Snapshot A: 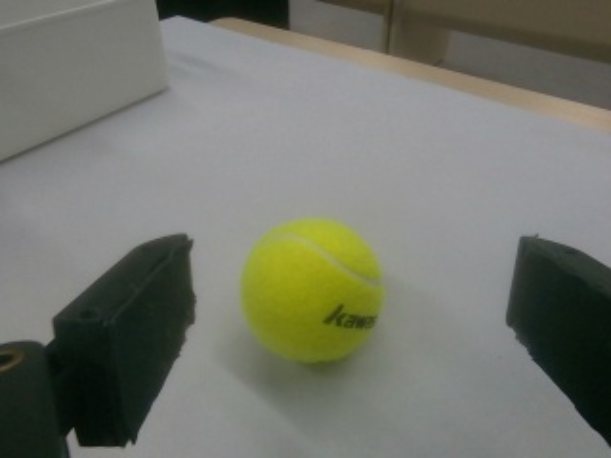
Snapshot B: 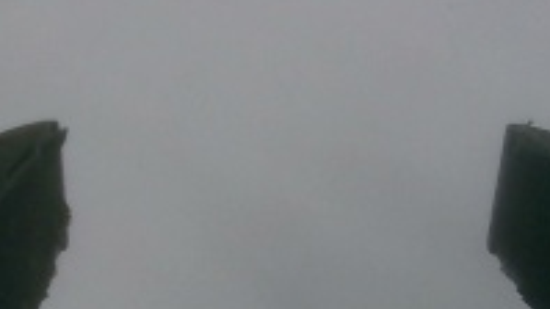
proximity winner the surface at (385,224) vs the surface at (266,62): The surface at (385,224).
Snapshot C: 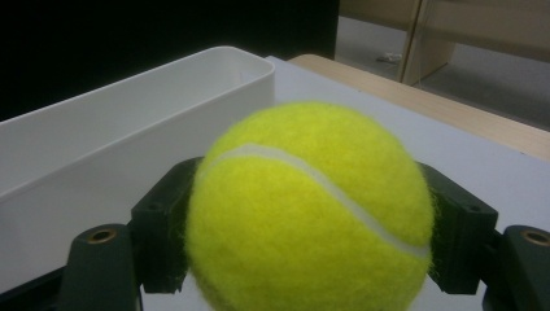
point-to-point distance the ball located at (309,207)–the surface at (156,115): 280mm.
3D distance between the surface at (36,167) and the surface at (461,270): 300mm.
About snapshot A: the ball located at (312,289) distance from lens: 169mm.
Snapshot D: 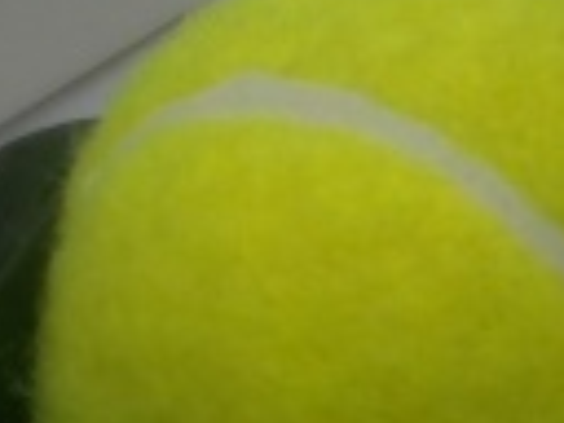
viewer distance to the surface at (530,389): 50mm.
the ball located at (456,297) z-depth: 50mm.
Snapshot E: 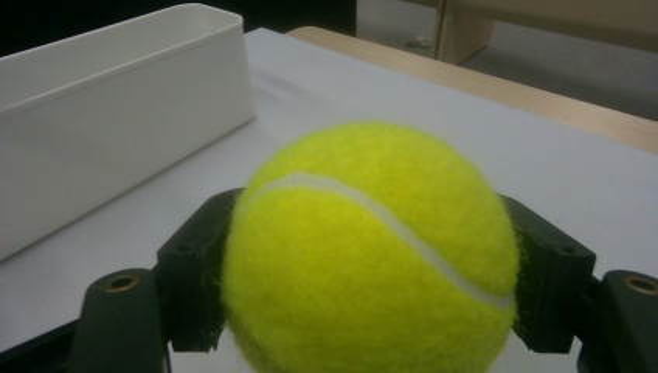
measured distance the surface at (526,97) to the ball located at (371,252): 442mm.
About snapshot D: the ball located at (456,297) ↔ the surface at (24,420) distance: 37mm.
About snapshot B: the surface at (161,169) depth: 247mm.
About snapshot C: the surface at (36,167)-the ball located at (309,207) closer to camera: The ball located at (309,207).
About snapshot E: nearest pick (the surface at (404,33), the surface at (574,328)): The surface at (574,328).
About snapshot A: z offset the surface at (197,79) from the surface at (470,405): 271mm.
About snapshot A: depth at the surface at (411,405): 194mm.
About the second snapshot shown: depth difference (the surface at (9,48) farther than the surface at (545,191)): 208mm.
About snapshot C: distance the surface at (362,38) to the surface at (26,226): 2617mm.
